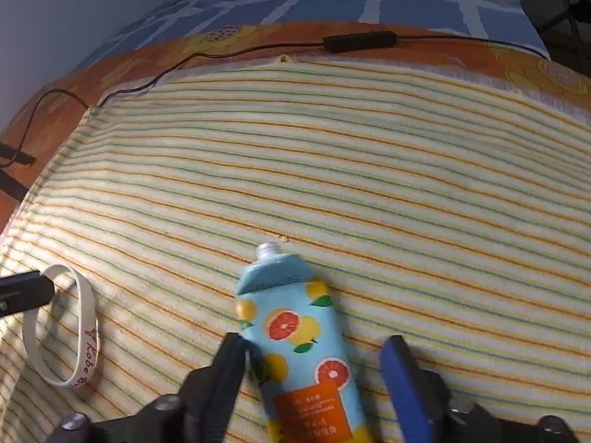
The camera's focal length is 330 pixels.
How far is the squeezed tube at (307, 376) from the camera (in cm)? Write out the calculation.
Real span ≈ 3.5 cm
Edge pixels: (259, 393), (351, 362)
Apparent span = √((351 − 259)² + (393 − 362)²) = 97 px
Depth = focal length × real span ÷ apparent span = 330 × 3.5 ÷ 97 = 11.9 cm
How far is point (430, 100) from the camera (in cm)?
18.2
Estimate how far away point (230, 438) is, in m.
0.112
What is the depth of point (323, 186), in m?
0.163
